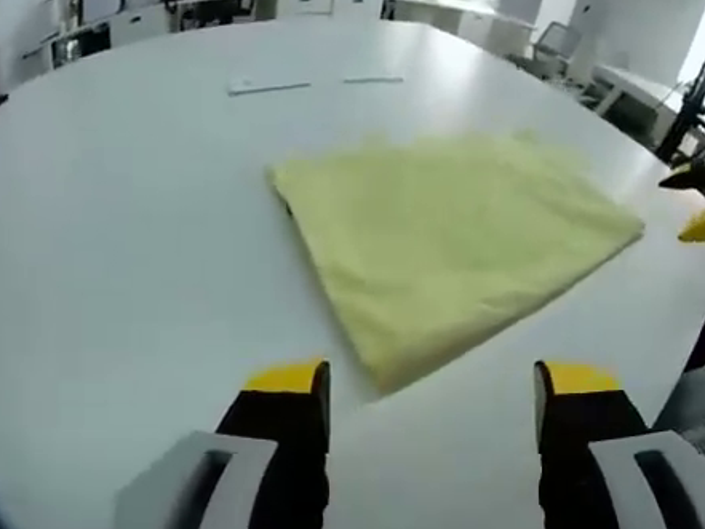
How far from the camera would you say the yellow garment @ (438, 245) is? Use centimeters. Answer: The depth is 26 cm.
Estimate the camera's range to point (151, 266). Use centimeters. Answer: Looks like 23 cm.
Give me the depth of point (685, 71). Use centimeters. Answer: Point (685, 71) sits about 200 cm away.
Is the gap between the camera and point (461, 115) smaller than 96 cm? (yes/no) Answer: Yes
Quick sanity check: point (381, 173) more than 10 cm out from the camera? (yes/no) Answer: Yes
